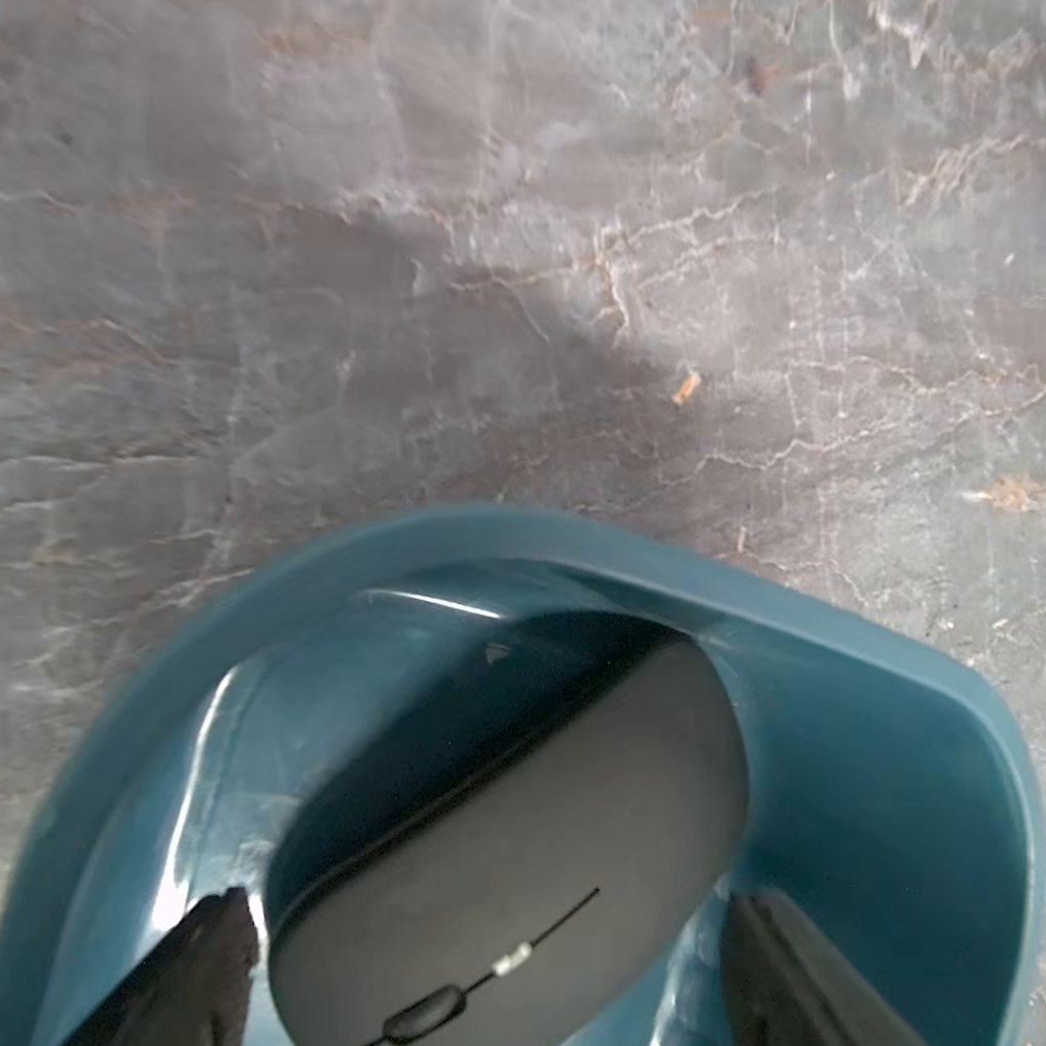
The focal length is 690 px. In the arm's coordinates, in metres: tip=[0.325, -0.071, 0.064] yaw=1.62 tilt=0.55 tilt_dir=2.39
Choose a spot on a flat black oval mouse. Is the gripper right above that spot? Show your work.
Flat black oval mouse: at (545, 827)
Going straight down, the gripper lands at: (405, 831)
Gap right in the image: about 0.027 m
Gap up in the image: about -0.002 m
Image right, in the arm's axes = (cos(yaw), sin(yaw)) = (cos(1.62), sin(1.62)) = (-0.049, 0.999)
Image up, in the arm's axes = (-sin(yaw), cos(yaw)) = (-0.999, -0.049)
Move = gap right * image right + gap up * image up = 0.027 * (-0.049, 0.999) + (-0.002) * (-0.999, -0.049) = (0.001, 0.027) m
New position = tip + move = (0.325, -0.071) + (0.001, 0.027) = (0.326, -0.044) m
Length of the move = sqrt(0.001^2 + 0.027^2) = 0.027 m
Lined up (within 0.02 m)? 0.027 >= 0.02, so no
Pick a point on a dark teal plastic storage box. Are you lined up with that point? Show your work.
Dark teal plastic storage box: at (877, 653)
Going straight down, the gripper lands at: (405, 831)
Gap right in the image: about 0.059 m
Gap up in the image: about 0.034 m
Image right, in the arm's axes = (cos(yaw), sin(yaw)) = (cos(1.62), sin(1.62)) = (-0.049, 0.999)
Image up, in the arm's axes = (-sin(yaw), cos(yaw)) = (-0.999, -0.049)
Move = gap right * image right + gap up * image up = 0.059 * (-0.049, 0.999) + 0.034 * (-0.999, -0.049) = (-0.037, 0.057) m
New position = tip + move = (0.325, -0.071) + (-0.037, 0.057) = (0.288, -0.014) m
Length of the move = sqrt((-0.037)^2 + 0.057^2) = 0.068 m
Lined up (within 0.02 m)? 0.068 >= 0.02, so no
